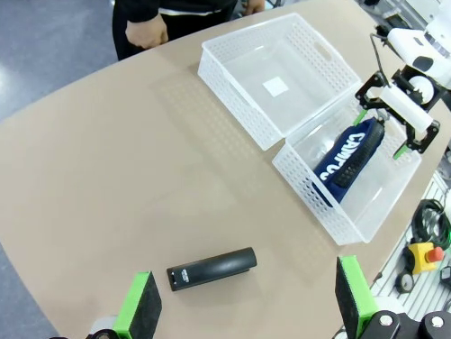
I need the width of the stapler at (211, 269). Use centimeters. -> 3 cm
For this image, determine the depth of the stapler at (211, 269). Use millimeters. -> 416 mm
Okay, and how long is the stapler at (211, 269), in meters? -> 0.12 m
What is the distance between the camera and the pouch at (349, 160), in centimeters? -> 51 cm
